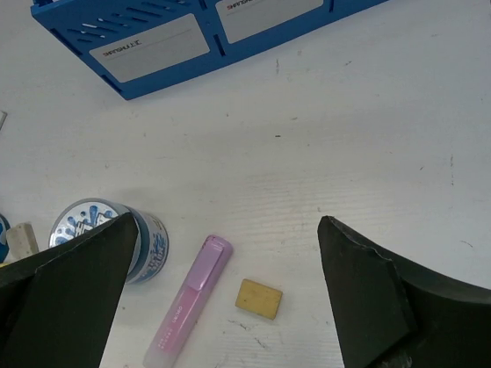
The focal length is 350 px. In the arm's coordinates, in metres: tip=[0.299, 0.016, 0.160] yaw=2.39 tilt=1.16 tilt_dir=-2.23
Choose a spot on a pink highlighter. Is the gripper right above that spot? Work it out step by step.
Pink highlighter: pixel (179, 321)
Going straight down, the gripper lands at: (267, 251)
Error right in the image ≈ -0.073 m
Error up in the image ≈ -0.057 m
Image right, in the arm's axes = (cos(yaw), sin(yaw)) = (cos(2.39), sin(2.39)) = (-0.731, 0.683)
Image up, in the arm's axes = (-sin(yaw), cos(yaw)) = (-0.683, -0.731)
Move = error right × image right + error up × image up = -0.073 × (-0.731, 0.683) + (-0.057) × (-0.683, -0.731) = (0.092, -0.008) m
Target = tip + move = (0.299, 0.016) + (0.092, -0.008) = (0.391, 0.008) m
Length of the move = √(0.092² + (-0.008)²) = 0.092 m
Lined up (within 0.02 m)? 0.092 ≥ 0.02, so no
